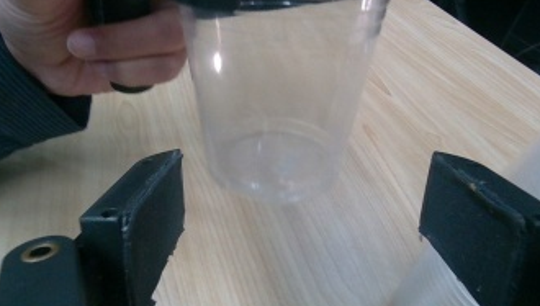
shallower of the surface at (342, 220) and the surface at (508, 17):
surface at (342, 220)
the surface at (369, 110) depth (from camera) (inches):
14.9
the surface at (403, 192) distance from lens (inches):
12.0
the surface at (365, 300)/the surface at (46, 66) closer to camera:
surface at (46, 66)
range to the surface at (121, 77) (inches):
6.7
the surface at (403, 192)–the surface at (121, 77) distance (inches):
9.5
